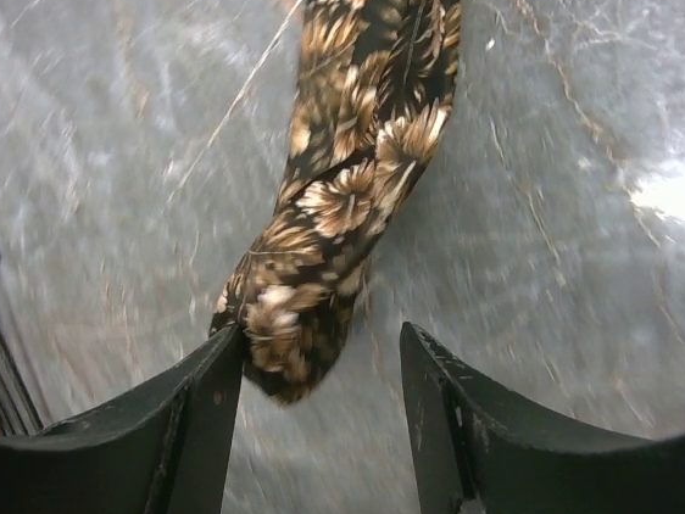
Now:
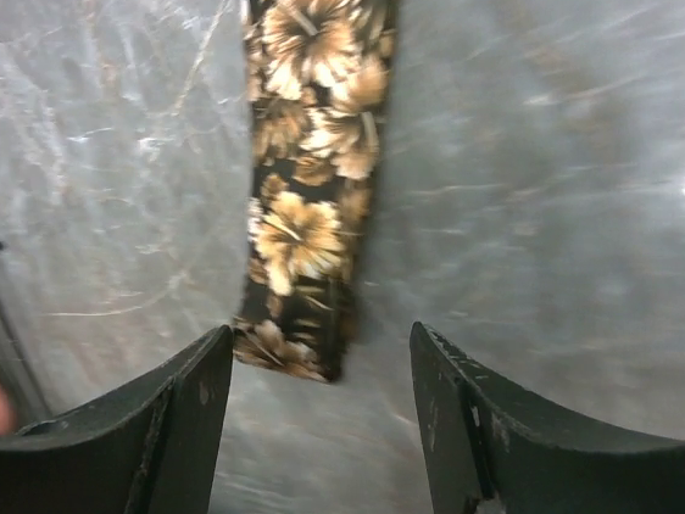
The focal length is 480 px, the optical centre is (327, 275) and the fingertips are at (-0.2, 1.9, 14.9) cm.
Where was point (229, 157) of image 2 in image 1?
[266, 190]
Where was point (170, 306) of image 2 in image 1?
[185, 327]
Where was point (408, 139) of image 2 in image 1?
[454, 187]
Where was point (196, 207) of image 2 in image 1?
[224, 234]
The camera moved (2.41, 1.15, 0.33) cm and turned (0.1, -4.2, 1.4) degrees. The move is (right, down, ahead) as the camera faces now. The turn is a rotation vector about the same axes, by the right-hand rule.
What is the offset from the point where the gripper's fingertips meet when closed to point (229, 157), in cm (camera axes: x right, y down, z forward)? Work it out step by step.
Match in image 1: (266, 190)
Lens distortion: small
Corrected for the turn = (266, 190) rotated by (-0.1, 4.2, -1.4) degrees = (299, 193)
Parallax in x = 299 - 229 = 70 px
Pixels from centre = 299 - 327 = -28 px
Depth = (focal length * move right - pixels from centre * move ahead) / parallax = (480 * 2.41 - (-28) * 0.33) / 70 = (1156.8 - (-9.24)) / 70 = 1166.04 / 70 = 16.7 cm
Right of the camera = (x - centre x) * depth / focal length = (229 - 327) * 16.7 / 480 = -3.4 cm
Down from the camera = (y - centre y) * depth / focal length = (157 - 275) * 16.7 / 480 = -4.1 cm
Offset = (right, down, depth) - fingertips = (-3.4, -4.1, 16.7) - (-0.2, 1.9, 14.9) = (-3.2, -6.0, 1.8) cm
If I closed now, would that point be between the fingertips? no
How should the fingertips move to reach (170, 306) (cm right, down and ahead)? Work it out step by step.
Match in image 1: (185, 327)
Lens distortion: small
Corrected for the turn = (185, 327) rotated by (-0.1, 4.2, -1.4) degrees = (224, 330)
Parallax in x = 224 - 170 = 54 px
Pixels from centre = 224 - 327 = -103 px
Depth = (focal length * move right - pixels from centre * move ahead) / parallax = (480 * 2.41 - (-103) * 0.33) / 54 = (1156.8 - (-33.99)) / 54 = 1190.79 / 54 = 22.1 cm
Right of the camera = (x - centre x) * depth / focal length = (170 - 327) * 22.1 / 480 = -7.2 cm
Down from the camera = (y - centre y) * depth / focal length = (306 - 275) * 22.1 / 480 = 1.4 cm
Offset = (right, down, depth) - fingertips = (-7.2, 1.4, 22.1) - (-0.2, 1.9, 14.9) = (-7.0, -0.5, 7.2) cm
If I closed now, would that point be between the fingertips? no
